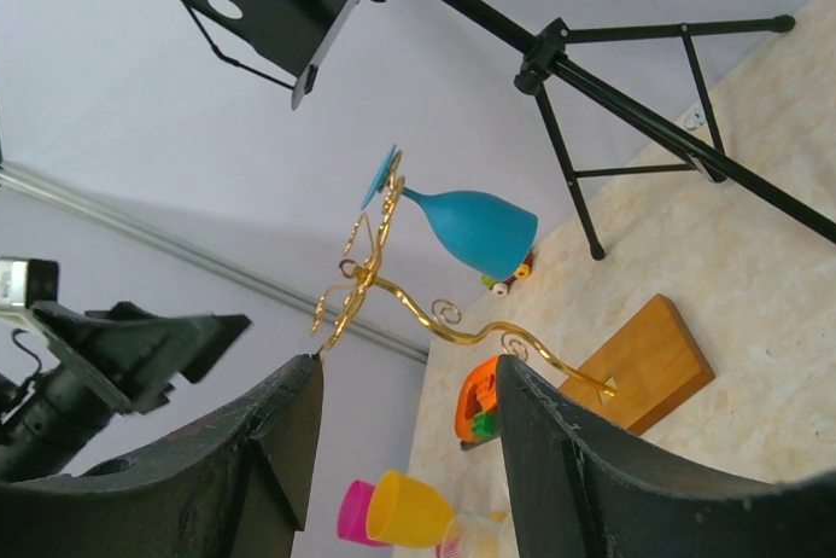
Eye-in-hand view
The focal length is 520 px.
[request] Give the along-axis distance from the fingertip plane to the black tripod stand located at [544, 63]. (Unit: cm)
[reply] 38.2cm
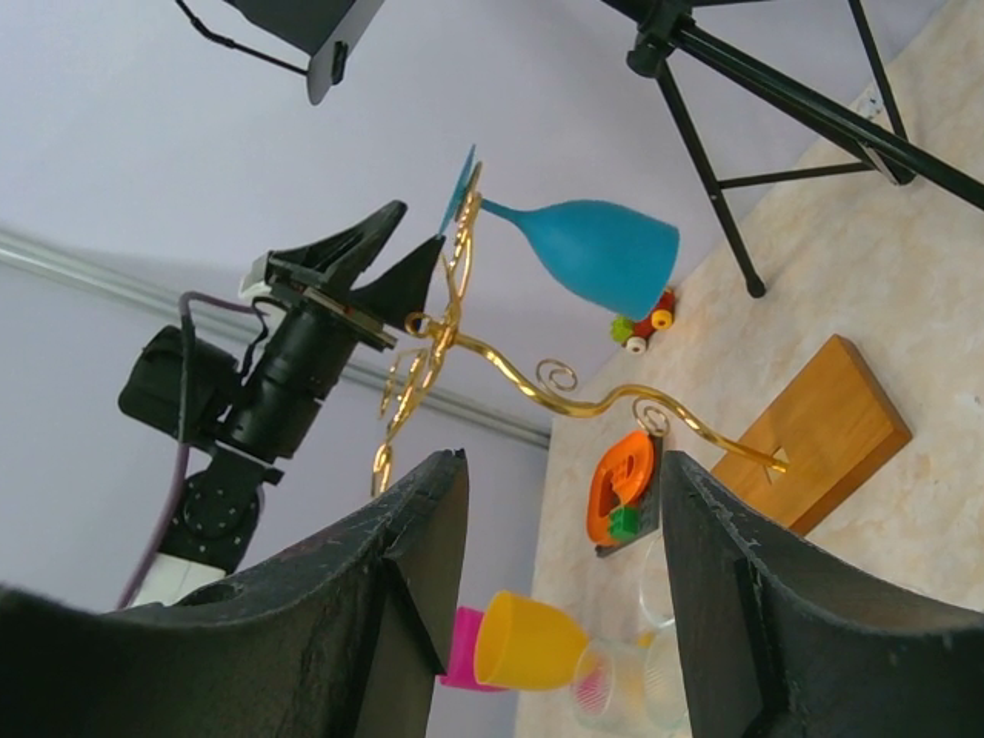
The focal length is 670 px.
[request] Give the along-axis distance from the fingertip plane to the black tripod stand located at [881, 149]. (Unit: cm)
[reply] 29.3cm
